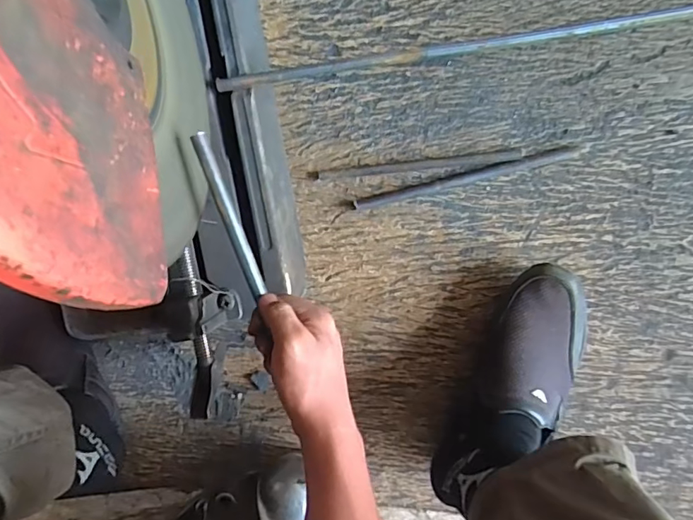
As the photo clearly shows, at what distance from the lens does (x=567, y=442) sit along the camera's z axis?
39.2 cm

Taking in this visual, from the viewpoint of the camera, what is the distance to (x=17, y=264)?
18.5 cm

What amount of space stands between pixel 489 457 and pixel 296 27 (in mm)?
490

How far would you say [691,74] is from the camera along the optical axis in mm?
502

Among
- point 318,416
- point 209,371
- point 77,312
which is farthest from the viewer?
point 77,312

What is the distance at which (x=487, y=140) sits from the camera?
530 millimetres

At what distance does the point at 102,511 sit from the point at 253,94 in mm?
545

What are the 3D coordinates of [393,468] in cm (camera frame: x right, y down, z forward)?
(5.7, 25.2, 58.4)

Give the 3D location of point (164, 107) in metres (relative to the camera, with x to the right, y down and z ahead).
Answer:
(-0.135, -0.113, 0.359)

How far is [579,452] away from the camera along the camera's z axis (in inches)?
14.99

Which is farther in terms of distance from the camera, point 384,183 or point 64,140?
point 384,183

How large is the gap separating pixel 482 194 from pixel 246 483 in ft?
1.436

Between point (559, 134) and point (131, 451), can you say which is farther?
point (131, 451)

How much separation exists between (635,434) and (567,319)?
6.87 inches

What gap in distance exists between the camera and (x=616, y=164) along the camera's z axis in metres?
0.518

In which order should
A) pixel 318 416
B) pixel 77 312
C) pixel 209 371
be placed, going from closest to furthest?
pixel 318 416
pixel 209 371
pixel 77 312

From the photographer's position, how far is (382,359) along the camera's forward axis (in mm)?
570

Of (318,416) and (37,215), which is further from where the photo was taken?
(318,416)

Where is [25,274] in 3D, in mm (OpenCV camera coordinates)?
(-125, 6, 190)

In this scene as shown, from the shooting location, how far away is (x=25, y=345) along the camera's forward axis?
1.802ft

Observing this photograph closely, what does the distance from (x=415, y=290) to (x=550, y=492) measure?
0.251 metres

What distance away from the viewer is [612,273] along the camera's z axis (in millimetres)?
531

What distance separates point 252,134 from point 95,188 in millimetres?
280
